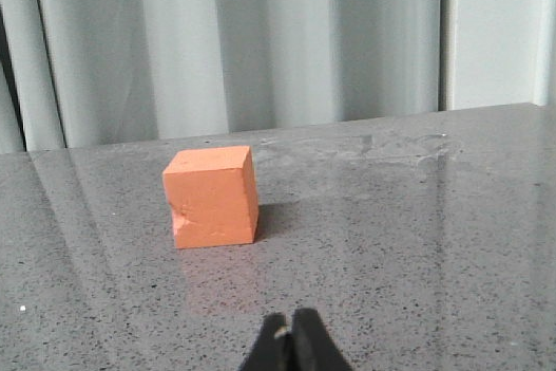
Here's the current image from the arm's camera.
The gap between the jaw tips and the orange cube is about 10.6 inches.
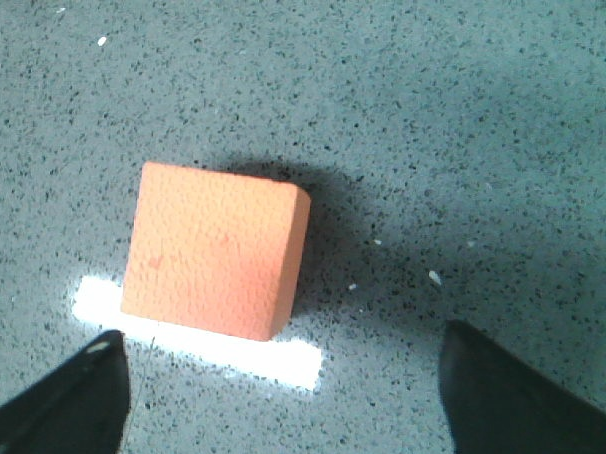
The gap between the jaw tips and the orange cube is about 3.0 inches.
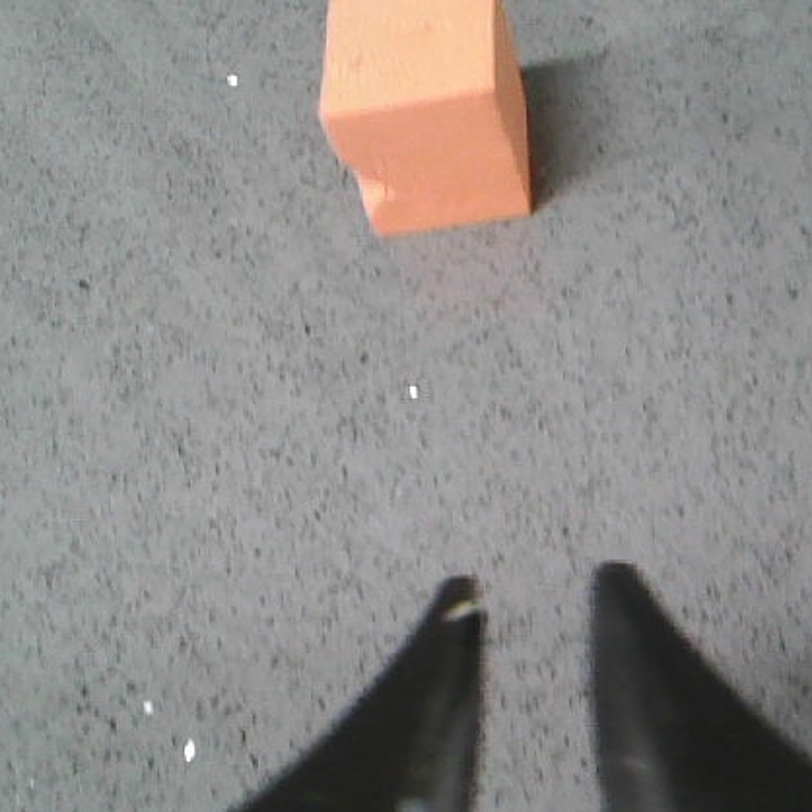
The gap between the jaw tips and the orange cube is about 9.0 inches.
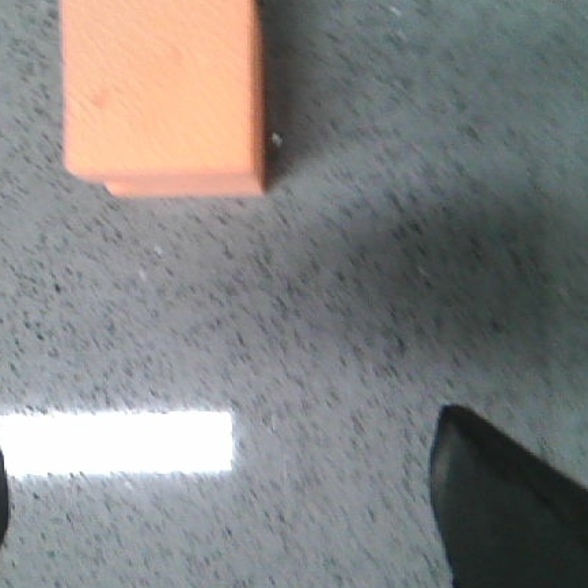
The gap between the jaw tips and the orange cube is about 5.5 inches.
